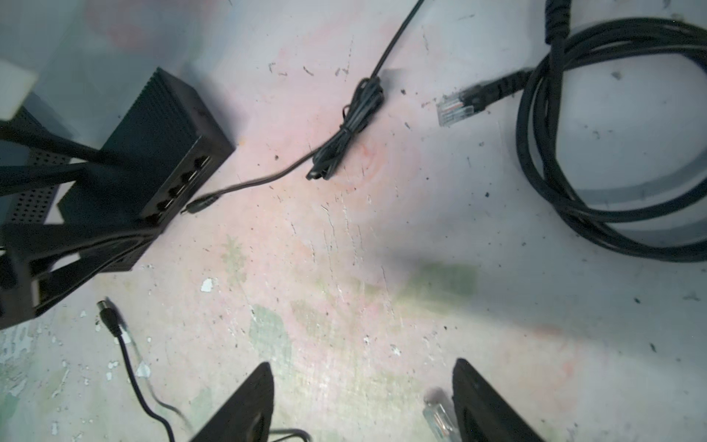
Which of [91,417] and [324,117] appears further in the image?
[91,417]

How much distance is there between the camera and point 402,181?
0.505ft

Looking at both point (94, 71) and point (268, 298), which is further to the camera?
point (94, 71)

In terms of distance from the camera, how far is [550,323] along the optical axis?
0.131 metres

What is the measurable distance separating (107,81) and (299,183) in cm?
22.3

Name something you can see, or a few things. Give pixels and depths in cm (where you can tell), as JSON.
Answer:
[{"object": "bundled hank", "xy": [354, 114], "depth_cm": 14.2}, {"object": "clear modular plug", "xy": [440, 417]}, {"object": "coiled black network cable", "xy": [552, 164]}]

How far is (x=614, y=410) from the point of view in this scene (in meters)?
0.123

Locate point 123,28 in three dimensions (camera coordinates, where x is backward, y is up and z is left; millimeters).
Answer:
(-227, 172, 215)

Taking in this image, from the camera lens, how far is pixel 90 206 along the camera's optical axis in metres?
0.187

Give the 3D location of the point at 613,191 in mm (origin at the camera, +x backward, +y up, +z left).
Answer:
(-126, 19, -128)

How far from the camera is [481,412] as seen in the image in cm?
7.1

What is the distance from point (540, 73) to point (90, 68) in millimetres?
372

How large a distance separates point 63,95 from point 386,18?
0.322 metres

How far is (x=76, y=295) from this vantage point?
23.3 centimetres

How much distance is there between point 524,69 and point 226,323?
246 millimetres

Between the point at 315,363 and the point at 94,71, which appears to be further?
the point at 94,71

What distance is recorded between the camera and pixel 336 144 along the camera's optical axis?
0.144m

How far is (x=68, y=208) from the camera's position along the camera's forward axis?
7.60 inches
